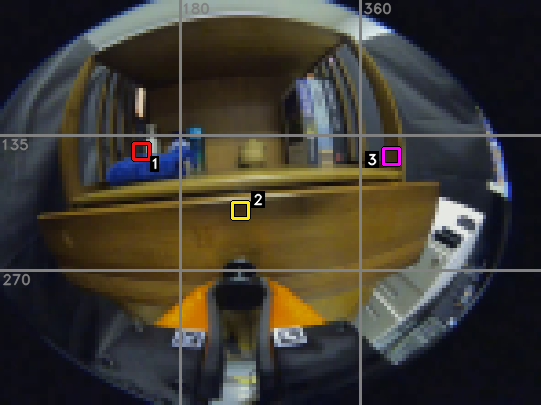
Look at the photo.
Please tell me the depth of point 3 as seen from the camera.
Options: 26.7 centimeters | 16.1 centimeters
26.7 centimeters
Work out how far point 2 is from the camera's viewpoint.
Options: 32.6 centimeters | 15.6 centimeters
15.6 centimeters
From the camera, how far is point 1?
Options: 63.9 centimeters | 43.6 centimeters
43.6 centimeters
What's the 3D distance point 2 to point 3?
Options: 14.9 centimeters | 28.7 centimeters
28.7 centimeters
